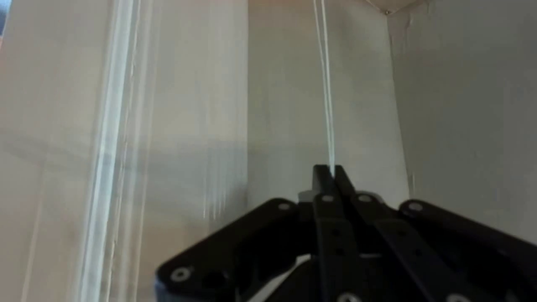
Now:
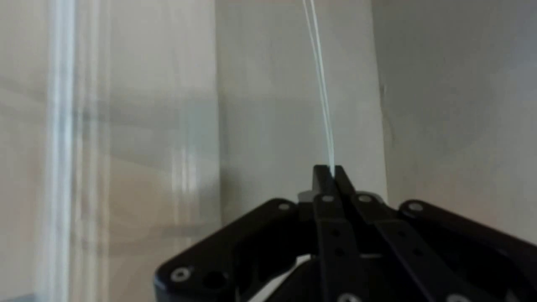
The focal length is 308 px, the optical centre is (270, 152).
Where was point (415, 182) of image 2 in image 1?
hidden
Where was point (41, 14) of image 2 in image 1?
[88, 141]
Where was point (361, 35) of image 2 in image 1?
[387, 124]
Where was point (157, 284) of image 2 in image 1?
on the gripper
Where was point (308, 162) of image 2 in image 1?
hidden
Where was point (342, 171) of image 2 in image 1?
on the gripper
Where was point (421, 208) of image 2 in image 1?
on the gripper
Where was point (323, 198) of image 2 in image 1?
on the gripper
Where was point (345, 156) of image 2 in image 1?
hidden
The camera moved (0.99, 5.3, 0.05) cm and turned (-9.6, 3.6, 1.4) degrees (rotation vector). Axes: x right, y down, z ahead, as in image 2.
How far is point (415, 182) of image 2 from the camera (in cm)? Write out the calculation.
Match in image 1: hidden, so can't triangulate
Depth by eye ≈ 45.4 cm
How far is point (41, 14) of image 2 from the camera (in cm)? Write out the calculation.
Match in image 1: (88, 141)
Lens distortion: small
With the camera's turn undone = (88, 141) rotated by (9.6, -3.6, -1.4) degrees = (56, 92)
Disparity in y = 92 - 14 = 78 px
Pixels from centre = 92 - 152 = -60 px
Depth = (focal length · move down - pixels from centre · move ahead) / disparity = (308 · 5.3 - (-60) · 0.05) / 78 = (1632.4 - (-3)) / 78 = 1635.4 / 78 = 21.0 cm
